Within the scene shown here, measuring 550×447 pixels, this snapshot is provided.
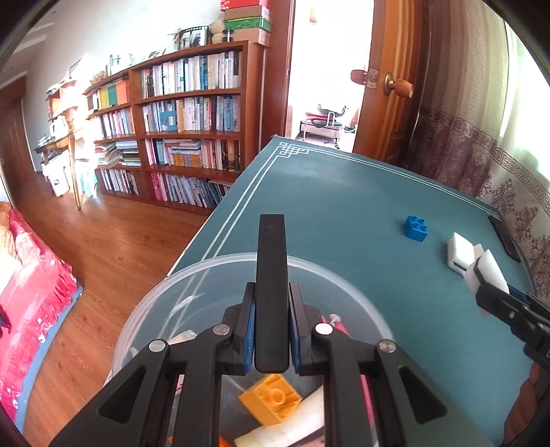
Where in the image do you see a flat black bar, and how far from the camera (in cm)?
[272, 268], 10.9 cm

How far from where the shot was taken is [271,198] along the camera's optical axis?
1.031 ft

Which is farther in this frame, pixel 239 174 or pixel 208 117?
pixel 239 174

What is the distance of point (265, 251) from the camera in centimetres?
11.5

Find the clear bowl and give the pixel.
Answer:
(206, 272)

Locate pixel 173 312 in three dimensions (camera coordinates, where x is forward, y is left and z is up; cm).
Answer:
(16.4, 8.7, -6.8)

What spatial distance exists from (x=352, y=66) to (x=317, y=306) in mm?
2987

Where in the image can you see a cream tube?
[285,426]

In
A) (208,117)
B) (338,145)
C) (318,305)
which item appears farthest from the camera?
(338,145)

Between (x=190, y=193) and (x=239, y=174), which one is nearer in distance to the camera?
(x=239, y=174)

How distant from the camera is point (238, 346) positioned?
7.2 centimetres

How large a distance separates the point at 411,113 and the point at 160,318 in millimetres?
1085

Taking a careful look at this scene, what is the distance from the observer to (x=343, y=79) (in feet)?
6.840

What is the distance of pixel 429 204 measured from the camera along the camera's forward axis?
35.0 cm

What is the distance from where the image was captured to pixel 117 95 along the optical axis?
97.6cm

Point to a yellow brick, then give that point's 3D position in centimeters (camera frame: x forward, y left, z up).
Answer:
(272,399), at (10.7, -0.1, -10.7)

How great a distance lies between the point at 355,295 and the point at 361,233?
12.8cm

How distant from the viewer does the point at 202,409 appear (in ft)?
0.134

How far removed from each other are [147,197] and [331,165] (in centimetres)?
155.2

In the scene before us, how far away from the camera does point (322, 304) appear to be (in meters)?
0.178

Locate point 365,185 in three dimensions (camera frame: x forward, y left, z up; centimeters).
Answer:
(36.9, -18.0, 9.6)
